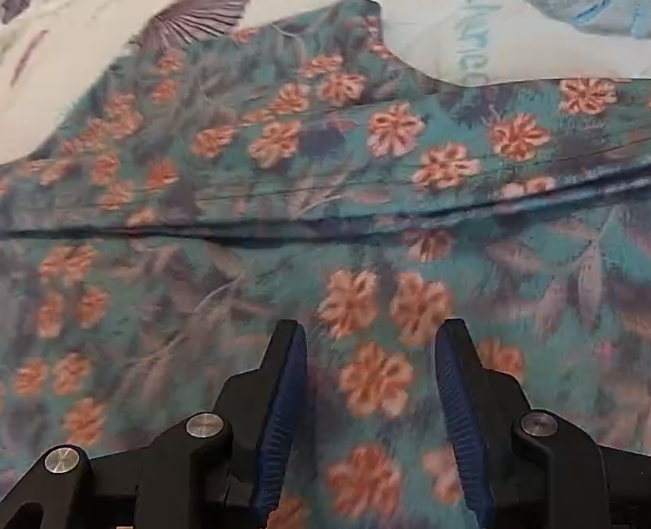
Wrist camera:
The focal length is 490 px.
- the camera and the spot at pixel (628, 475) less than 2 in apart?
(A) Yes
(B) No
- B
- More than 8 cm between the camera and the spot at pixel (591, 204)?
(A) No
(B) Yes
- B
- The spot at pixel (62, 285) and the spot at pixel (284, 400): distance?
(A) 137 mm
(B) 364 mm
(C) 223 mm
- A
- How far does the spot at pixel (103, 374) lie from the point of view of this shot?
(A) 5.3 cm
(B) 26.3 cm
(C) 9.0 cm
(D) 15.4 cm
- D
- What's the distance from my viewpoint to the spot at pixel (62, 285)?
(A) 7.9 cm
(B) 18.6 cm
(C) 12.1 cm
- B
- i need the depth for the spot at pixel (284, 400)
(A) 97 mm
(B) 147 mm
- A
